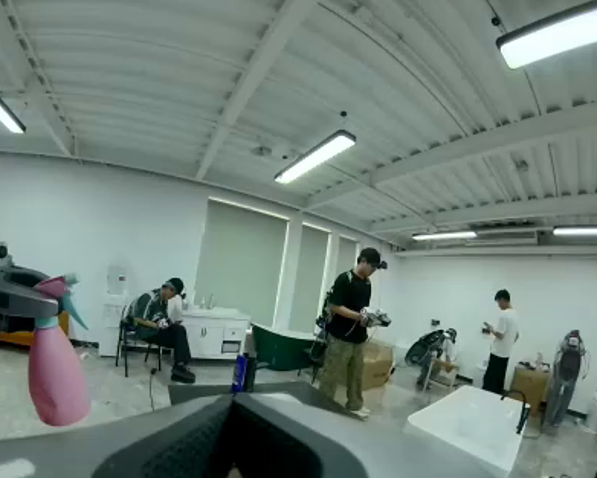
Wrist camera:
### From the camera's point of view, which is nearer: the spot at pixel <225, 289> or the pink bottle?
the pink bottle

